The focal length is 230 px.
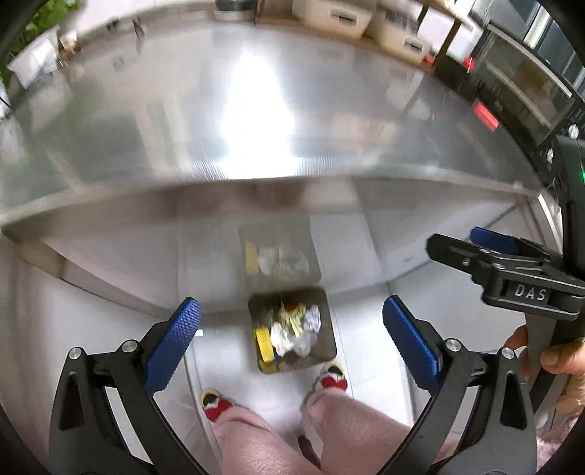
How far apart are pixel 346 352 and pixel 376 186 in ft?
2.892

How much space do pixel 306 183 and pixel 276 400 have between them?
2.886 ft

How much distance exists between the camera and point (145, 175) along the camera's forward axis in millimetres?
95

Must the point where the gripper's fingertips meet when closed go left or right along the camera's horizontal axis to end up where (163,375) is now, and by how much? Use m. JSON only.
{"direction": "left", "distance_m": 0.051}

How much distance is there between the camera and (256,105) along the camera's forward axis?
0.133m

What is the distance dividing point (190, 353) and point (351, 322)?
0.666m

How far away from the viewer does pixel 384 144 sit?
14.4 centimetres

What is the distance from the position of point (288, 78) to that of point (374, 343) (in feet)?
3.288

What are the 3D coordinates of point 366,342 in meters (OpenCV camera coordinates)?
(0.320, 0.462, 0.863)

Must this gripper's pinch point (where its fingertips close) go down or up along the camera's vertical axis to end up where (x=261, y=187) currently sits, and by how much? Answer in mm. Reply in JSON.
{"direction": "up", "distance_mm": 60}

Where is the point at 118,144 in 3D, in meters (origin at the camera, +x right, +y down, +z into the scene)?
(-0.107, -0.056, 0.099)

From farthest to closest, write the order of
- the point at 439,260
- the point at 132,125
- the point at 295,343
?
the point at 295,343
the point at 439,260
the point at 132,125

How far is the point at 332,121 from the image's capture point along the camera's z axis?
141 millimetres

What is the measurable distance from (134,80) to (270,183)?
0.588 feet

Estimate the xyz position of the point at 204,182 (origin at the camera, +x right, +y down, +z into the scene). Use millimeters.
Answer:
(-42, -26, 101)

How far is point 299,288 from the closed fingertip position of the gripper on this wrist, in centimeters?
40.3

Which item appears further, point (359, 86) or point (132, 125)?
point (359, 86)

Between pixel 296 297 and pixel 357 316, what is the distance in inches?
19.06

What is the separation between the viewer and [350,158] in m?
0.128

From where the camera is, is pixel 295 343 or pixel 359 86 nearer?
pixel 359 86

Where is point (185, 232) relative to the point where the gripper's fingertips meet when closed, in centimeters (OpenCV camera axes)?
(-7.4, -3.7, 1.3)

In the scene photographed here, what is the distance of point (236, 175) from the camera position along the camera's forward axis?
105 mm

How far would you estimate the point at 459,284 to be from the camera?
59.8 cm

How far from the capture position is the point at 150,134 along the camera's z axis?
0.349 ft

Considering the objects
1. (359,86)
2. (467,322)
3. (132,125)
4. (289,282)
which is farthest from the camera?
(467,322)

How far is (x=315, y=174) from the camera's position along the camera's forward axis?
116 millimetres

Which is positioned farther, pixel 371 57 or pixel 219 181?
pixel 371 57
